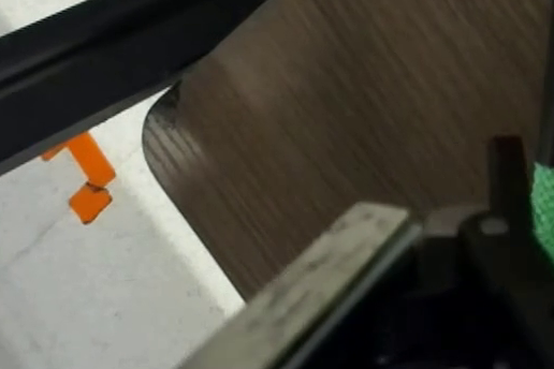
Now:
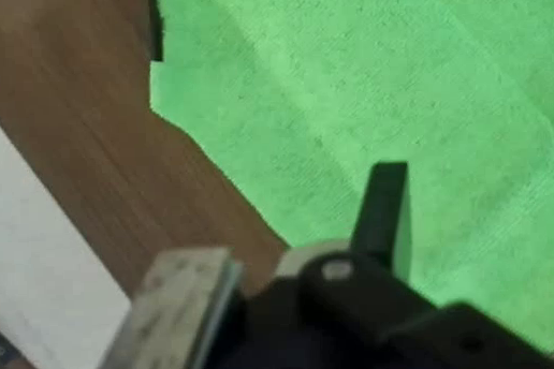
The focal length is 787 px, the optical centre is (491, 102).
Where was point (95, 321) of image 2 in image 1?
out of view
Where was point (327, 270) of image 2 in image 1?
on the gripper
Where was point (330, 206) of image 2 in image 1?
out of view
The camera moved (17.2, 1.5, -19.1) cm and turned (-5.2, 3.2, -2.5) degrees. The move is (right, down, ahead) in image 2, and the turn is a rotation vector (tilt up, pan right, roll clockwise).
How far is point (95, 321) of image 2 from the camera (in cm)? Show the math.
Match in image 1: out of view, so can't triangulate
Depth by eye ≈ 145.7 cm
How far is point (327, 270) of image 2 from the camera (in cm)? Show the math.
Match in image 1: it moves with the camera, so can't triangulate
Depth by eye ≈ 11.3 cm
